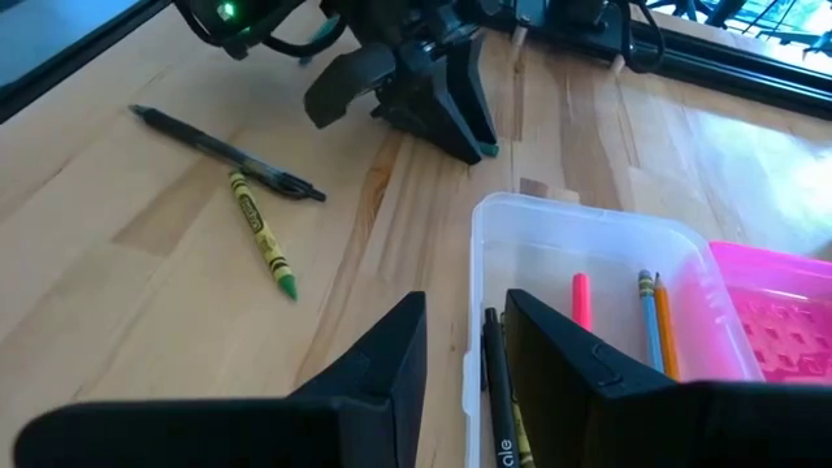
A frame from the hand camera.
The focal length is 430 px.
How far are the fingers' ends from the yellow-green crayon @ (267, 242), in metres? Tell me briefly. Approximately 0.143 m.
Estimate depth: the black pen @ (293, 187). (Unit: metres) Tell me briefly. It's about 0.247 m away.
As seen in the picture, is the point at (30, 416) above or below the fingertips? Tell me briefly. In the picture, the point at (30, 416) is below the fingertips.
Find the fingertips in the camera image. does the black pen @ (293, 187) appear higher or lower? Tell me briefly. The black pen @ (293, 187) is higher in the camera image.
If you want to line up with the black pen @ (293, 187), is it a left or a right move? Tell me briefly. left
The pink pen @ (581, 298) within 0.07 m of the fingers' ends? no
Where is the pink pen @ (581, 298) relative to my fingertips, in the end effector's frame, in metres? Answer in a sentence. You'd move 0.077 m to the right, 0.058 m down and 0.111 m forward.
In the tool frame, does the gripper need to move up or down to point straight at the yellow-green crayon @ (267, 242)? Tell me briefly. Shift down.
